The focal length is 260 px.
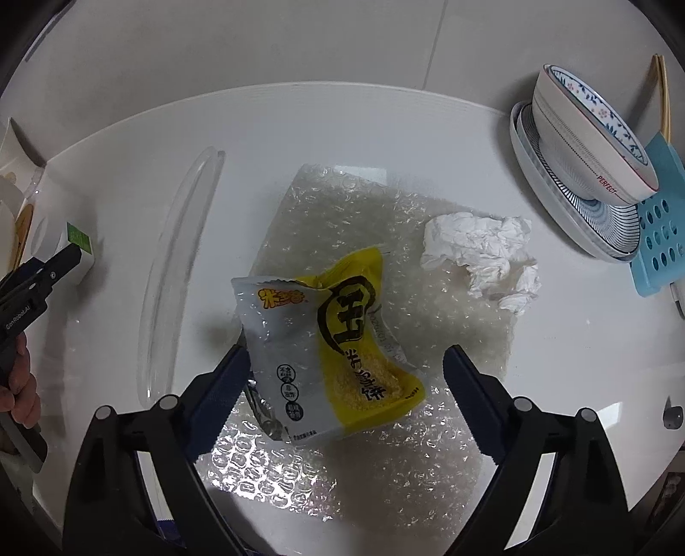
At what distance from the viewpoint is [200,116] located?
20.7 cm

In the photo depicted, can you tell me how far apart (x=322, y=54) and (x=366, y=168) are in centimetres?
14.1

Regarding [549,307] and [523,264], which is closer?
[523,264]

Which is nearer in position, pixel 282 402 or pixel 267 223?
pixel 282 402

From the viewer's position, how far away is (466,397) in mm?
87

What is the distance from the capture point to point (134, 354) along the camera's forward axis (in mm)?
138

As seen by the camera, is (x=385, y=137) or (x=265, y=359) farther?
(x=385, y=137)

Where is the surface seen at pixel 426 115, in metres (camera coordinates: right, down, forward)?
(0.073, -0.155, 0.208)

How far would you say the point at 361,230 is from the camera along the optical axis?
6.56 inches

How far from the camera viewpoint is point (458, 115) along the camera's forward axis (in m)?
0.21

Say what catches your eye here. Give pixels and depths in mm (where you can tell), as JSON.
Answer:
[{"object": "crumpled tissue", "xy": [479, 252], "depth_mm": 137}, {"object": "clear plastic strip", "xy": [180, 265]}, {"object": "blue utensil rack", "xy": [659, 231]}]

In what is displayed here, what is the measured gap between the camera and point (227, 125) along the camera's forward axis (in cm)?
20.1

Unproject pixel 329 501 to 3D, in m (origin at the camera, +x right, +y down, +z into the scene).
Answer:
(-0.012, 0.135, 0.117)

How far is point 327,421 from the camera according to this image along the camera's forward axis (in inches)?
4.13

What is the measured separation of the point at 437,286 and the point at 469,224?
0.04 metres

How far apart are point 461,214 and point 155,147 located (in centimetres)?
29.4

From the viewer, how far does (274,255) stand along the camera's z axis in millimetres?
161

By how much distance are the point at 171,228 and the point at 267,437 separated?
163mm
